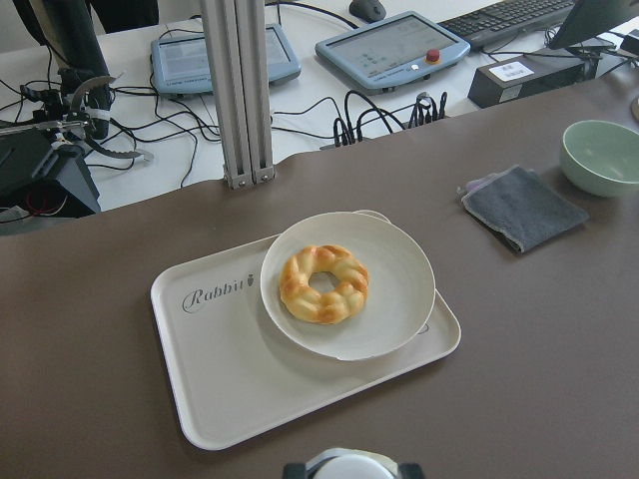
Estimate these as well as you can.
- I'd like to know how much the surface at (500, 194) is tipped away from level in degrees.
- 4°
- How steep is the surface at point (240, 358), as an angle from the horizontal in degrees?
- 1°
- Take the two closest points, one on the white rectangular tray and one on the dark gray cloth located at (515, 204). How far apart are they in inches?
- 6.0 inches
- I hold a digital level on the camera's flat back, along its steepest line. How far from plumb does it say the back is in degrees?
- 49°
